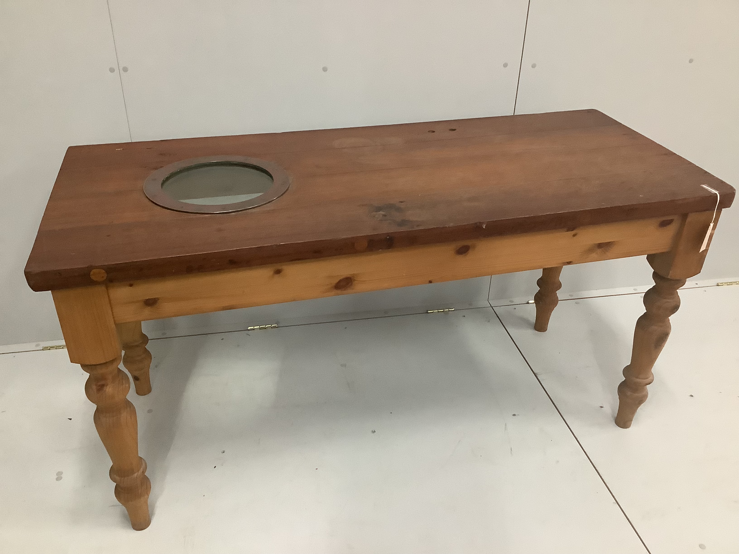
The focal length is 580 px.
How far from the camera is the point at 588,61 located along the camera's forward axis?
1.66m

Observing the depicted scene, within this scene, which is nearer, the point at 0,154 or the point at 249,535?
the point at 249,535

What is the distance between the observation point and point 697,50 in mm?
1696

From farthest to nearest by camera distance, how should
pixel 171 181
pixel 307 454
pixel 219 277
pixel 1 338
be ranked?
1. pixel 1 338
2. pixel 307 454
3. pixel 171 181
4. pixel 219 277

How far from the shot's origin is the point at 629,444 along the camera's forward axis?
4.84 feet

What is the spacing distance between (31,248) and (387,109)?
1.03m

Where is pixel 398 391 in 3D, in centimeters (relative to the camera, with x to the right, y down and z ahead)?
(8, 32, 162)

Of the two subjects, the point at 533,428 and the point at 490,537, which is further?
the point at 533,428

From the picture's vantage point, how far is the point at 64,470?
1402 mm

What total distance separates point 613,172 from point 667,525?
0.78m

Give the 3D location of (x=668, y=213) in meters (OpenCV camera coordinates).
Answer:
(0.59, -0.13, 1.16)

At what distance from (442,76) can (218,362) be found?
1.04 metres

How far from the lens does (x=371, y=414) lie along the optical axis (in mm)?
1555

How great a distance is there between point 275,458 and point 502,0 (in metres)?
1.31

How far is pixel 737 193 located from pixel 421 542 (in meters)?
1.63

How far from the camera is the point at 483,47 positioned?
62.6 inches

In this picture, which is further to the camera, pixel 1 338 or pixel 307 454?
pixel 1 338

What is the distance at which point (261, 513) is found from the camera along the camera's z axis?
51.4 inches

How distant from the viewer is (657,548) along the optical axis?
124cm

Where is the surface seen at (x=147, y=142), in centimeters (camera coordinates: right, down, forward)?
(-52, -32, 138)

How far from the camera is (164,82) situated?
1.48 meters

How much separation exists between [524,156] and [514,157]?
3 cm

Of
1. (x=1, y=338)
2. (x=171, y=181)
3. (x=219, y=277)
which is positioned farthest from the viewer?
(x=1, y=338)
